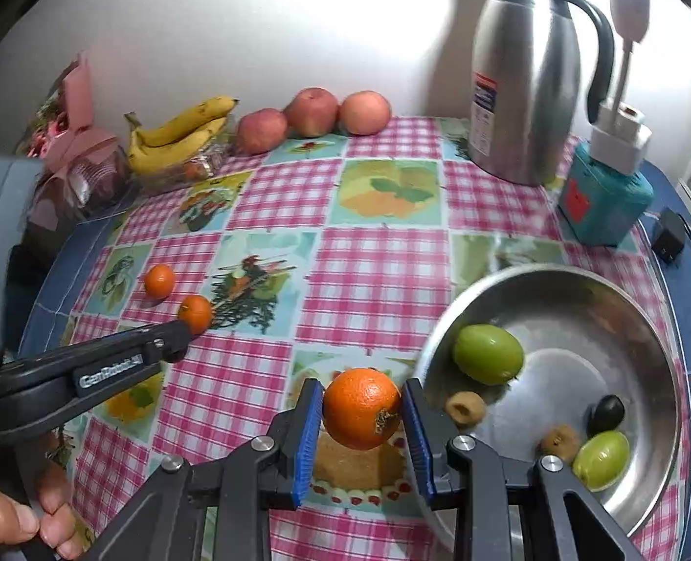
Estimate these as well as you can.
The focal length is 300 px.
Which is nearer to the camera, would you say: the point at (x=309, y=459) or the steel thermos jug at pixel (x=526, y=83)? Pretty sure it's the point at (x=309, y=459).
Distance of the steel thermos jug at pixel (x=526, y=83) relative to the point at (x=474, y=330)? Best guess: 9.9 inches.
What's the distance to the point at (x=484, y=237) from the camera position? Around 10.3 inches.
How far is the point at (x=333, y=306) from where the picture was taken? Approximately 9.8 inches.
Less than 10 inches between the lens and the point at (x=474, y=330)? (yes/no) yes
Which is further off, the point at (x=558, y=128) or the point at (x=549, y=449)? Probably the point at (x=558, y=128).
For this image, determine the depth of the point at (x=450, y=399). That's 7.0 inches.
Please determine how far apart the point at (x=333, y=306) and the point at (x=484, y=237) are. It's about 6.2 inches.
